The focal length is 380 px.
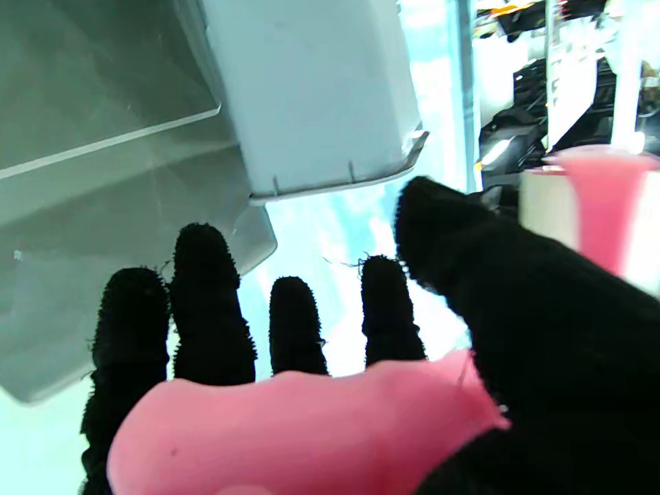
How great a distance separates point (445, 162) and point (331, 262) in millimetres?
440

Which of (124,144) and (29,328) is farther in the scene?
(124,144)

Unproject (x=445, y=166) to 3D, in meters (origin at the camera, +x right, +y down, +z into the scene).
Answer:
(0.285, -0.199, 0.915)

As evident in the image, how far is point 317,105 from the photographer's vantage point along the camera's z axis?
1.161ft

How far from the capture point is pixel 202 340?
0.359 feet

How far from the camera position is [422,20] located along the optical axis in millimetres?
774

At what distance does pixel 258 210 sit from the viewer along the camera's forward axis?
562 mm

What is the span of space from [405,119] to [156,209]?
0.31 meters

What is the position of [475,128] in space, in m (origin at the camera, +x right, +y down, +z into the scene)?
(0.349, -0.285, 0.891)

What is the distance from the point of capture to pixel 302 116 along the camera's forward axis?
0.36 meters

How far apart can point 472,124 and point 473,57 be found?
14.3 centimetres

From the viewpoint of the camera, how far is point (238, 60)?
365 mm

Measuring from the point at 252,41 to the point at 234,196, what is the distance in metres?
0.23

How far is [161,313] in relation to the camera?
0.12m

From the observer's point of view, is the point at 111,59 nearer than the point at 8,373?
No

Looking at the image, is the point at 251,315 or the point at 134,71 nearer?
the point at 134,71

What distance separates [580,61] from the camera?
2196 mm
